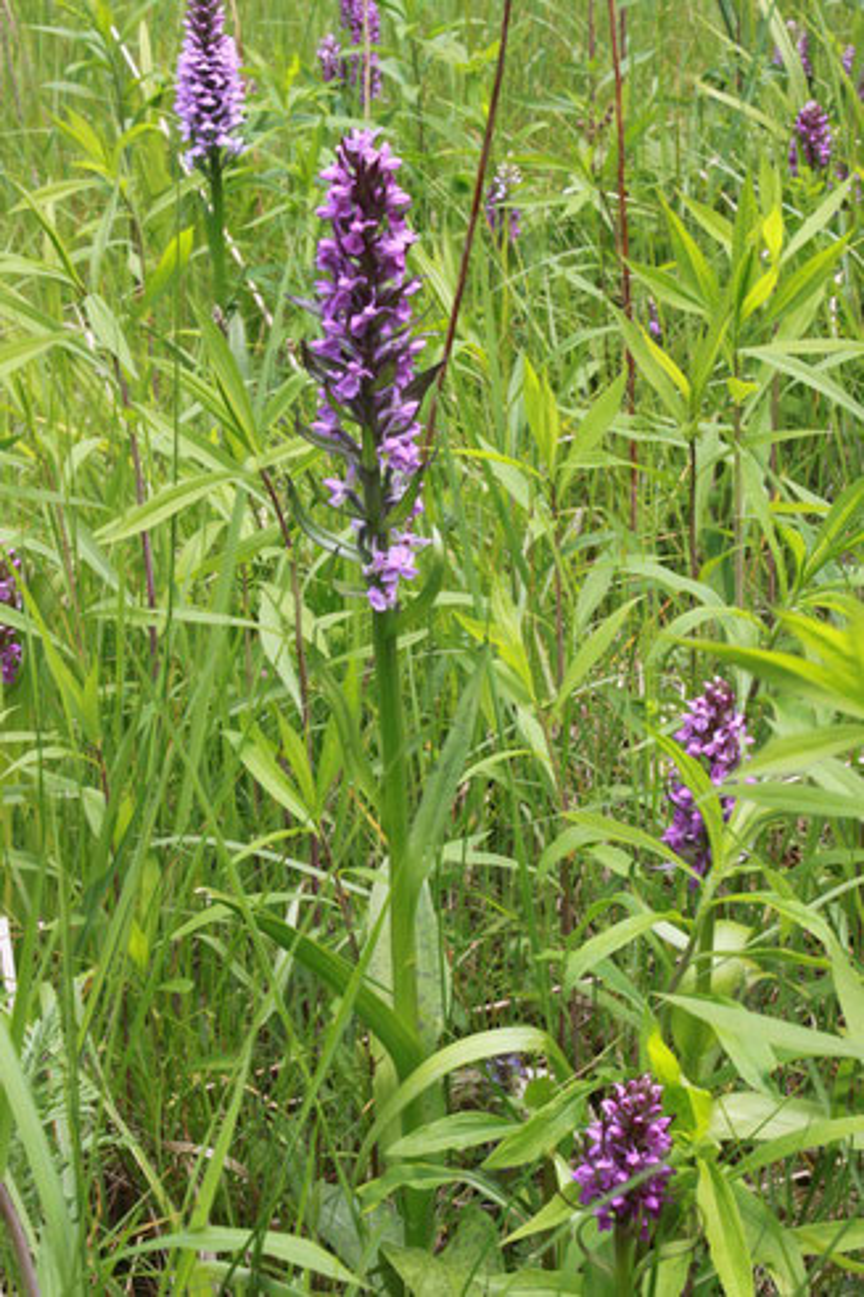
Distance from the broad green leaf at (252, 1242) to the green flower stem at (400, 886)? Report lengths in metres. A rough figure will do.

Straight line: 0.10 metres.

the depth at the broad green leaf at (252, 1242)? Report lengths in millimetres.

I'd say 636 millimetres.

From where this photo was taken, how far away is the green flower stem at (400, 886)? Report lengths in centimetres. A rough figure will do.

Roughly 66 centimetres.

